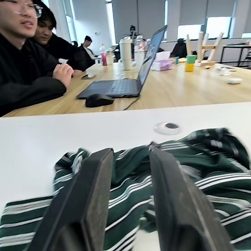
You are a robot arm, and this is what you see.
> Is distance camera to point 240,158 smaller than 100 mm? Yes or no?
No.
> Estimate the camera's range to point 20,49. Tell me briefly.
In this image, the depth of point 20,49 is roughly 737 mm.
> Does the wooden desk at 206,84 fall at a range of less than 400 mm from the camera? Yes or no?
No.
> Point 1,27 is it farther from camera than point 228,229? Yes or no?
Yes.
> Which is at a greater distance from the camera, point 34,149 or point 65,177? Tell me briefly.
Checking point 34,149 against point 65,177, the farther from the camera turns out to be point 34,149.
